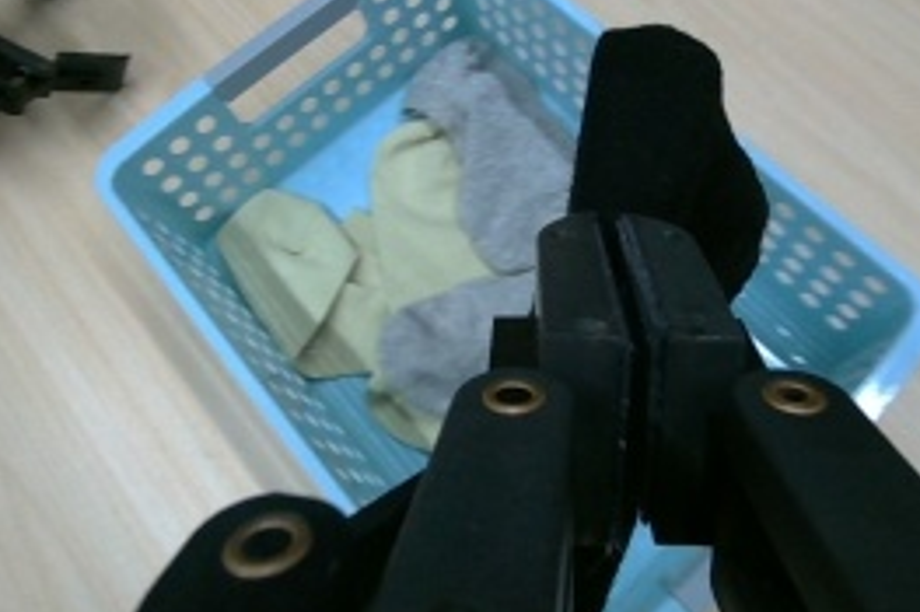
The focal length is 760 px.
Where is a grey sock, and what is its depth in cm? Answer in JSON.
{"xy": [473, 96], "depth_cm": 40.0}
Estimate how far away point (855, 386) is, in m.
0.28
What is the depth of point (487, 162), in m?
0.39
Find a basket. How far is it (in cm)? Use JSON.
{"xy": [837, 312], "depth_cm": 33.4}
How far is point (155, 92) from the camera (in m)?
0.45
